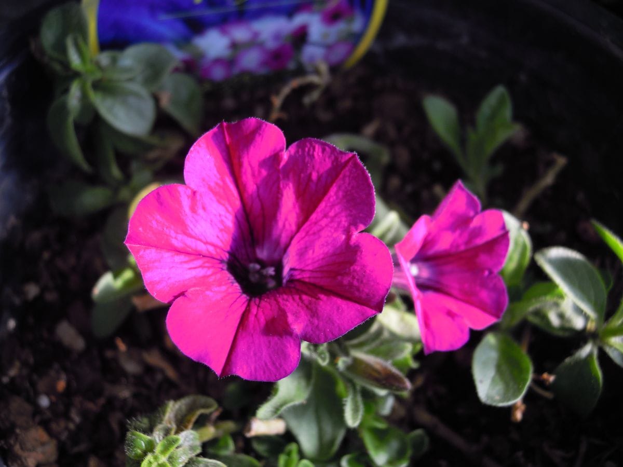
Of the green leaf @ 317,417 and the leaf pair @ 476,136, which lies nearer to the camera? green leaf
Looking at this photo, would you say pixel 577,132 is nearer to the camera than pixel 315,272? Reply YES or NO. NO.
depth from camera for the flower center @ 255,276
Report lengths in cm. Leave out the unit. 20.9
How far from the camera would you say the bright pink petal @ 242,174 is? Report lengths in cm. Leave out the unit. 19.5
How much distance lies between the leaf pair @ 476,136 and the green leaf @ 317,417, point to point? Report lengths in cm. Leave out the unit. 10.3
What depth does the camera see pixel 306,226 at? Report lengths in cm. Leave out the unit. 19.6
